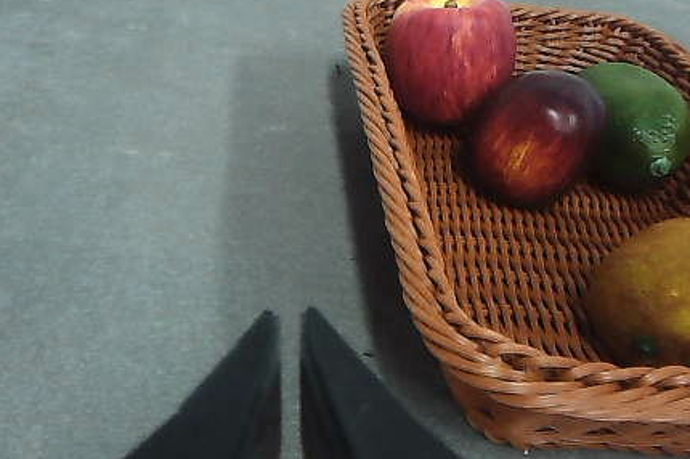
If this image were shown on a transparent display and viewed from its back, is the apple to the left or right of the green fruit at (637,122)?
right
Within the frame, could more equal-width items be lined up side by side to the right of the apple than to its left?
no
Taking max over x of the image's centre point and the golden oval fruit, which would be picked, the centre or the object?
the object
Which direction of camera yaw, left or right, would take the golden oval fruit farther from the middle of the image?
left
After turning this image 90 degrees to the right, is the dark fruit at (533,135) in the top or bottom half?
bottom
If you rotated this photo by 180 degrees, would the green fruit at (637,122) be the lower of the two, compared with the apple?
no
